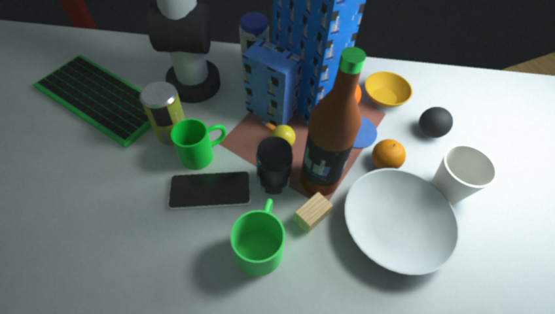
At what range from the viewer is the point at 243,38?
0.73 m

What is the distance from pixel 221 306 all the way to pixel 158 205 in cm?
21.6

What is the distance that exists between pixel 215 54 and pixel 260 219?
49.2 centimetres

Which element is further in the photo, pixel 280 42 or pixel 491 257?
pixel 280 42

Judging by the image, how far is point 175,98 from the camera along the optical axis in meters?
0.60

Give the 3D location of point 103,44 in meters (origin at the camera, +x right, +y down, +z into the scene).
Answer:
(-0.451, -0.291, 0.850)

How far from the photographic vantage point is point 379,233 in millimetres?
583

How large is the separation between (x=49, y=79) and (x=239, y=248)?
0.60m

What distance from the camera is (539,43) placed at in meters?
2.23

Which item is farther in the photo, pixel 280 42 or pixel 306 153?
pixel 280 42

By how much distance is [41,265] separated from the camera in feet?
1.76

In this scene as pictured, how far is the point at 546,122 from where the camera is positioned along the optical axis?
75.0 cm

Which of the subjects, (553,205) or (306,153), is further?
(553,205)

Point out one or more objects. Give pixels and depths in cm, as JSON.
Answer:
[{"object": "ball", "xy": [436, 122], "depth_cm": 66.4}, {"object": "bowl", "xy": [388, 89], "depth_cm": 78.7}, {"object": "can", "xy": [162, 109], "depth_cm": 58.7}, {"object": "mug", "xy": [192, 136], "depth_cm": 65.7}]

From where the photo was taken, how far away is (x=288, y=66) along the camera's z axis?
1.955ft

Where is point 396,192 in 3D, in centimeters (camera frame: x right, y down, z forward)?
(22.7, 6.8, 62.2)

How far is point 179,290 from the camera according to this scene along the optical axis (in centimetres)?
52.4

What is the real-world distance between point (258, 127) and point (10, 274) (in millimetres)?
499
